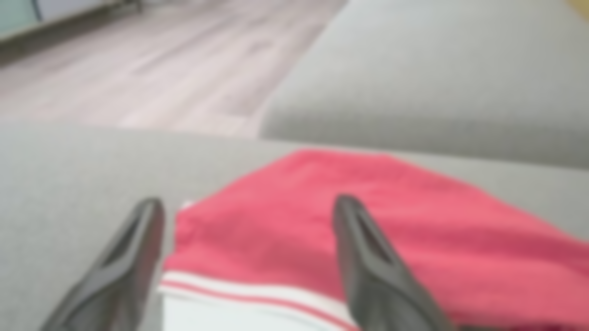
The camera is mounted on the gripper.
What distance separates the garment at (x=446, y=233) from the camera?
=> 23.1 centimeters
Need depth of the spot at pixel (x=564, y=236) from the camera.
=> 23.3 centimeters
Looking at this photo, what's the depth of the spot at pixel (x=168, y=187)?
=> 36.0 centimeters
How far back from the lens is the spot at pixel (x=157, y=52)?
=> 209.7 centimeters
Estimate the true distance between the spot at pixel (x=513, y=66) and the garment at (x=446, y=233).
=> 51.0 centimeters
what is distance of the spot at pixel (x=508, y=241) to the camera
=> 23.0 centimeters
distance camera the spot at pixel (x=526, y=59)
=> 67.3 centimeters
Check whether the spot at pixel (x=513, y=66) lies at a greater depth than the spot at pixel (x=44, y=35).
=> no
